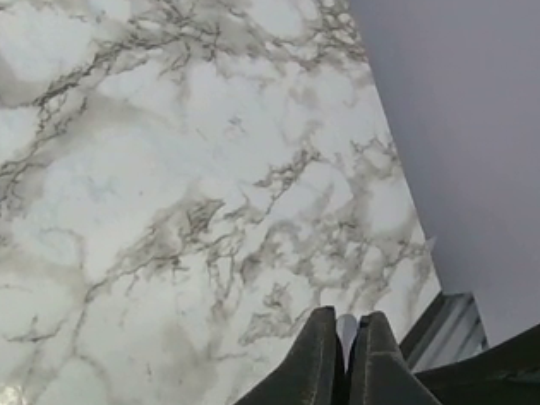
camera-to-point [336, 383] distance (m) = 0.100
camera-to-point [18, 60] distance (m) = 0.387
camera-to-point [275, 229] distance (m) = 0.532
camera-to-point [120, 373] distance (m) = 0.393
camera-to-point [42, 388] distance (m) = 0.355
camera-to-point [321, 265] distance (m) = 0.571
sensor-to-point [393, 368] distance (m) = 0.105
